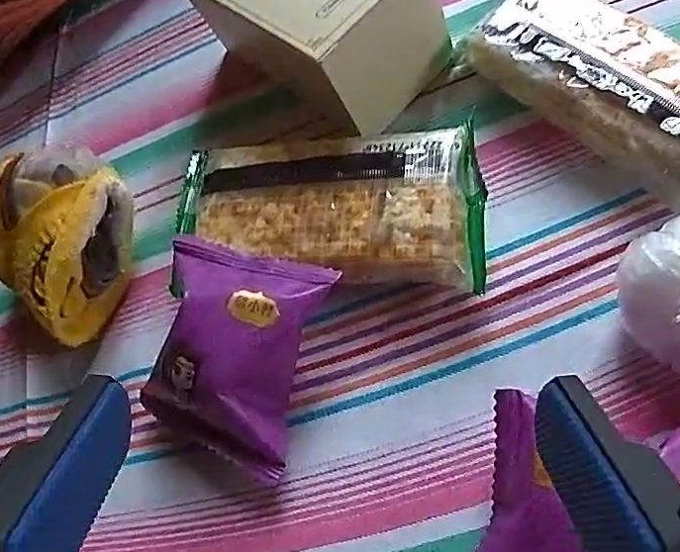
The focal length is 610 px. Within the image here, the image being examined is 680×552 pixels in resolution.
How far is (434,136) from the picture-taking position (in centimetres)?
18.6

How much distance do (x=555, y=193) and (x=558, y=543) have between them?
0.109 metres

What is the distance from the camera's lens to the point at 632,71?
0.558 feet

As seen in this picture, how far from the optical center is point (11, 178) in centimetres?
20.0

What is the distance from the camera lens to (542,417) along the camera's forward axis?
0.375 feet

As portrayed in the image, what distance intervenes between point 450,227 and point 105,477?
0.376ft

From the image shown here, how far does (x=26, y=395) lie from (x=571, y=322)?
0.204m

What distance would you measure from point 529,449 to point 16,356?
0.204 metres

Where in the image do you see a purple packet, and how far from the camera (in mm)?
[529, 529], 129 mm

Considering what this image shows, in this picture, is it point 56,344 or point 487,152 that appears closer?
point 487,152

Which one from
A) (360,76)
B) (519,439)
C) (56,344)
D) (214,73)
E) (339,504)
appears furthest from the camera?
(214,73)

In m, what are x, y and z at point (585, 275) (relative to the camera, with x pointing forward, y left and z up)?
(0.172, -0.073, -0.001)

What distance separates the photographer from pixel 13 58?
1.075 ft

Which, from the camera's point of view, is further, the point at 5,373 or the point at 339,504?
the point at 5,373

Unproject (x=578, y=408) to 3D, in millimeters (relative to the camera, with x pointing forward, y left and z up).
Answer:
(101, -42, -24)

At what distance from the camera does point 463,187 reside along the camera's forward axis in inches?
6.97

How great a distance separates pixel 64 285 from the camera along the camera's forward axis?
0.199 meters

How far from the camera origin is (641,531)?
0.237 ft
